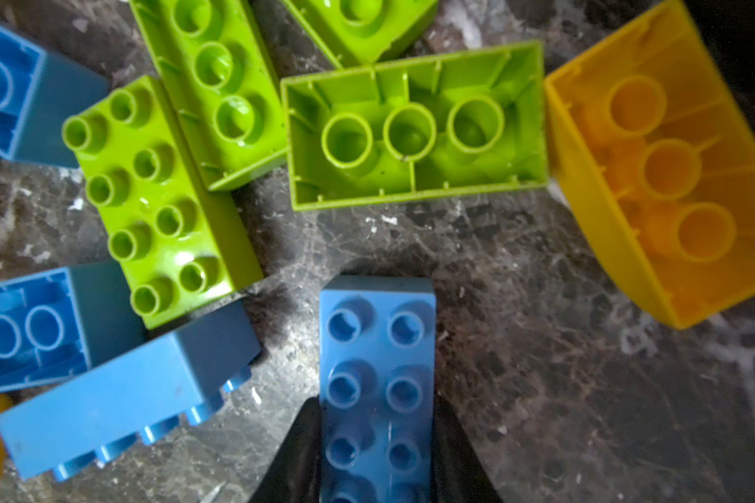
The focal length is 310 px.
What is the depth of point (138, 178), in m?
0.085
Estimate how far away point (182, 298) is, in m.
0.091
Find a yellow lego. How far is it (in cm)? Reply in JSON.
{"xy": [695, 233], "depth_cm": 7.4}
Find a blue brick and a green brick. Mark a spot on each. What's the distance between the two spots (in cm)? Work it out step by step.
Blue brick: pixel (77, 424), depth ~ 8.3 cm
Green brick: pixel (180, 246), depth ~ 9.0 cm
Difference in the image plane ~ 5.2 cm
Depth difference = 9.0 - 8.3 = 0.7 cm
Distance = sqrt(difference in the image plane**2 + depth difference**2) = sqrt(5.2**2 + 0.7**2) = 5.2 cm
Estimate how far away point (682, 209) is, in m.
0.073
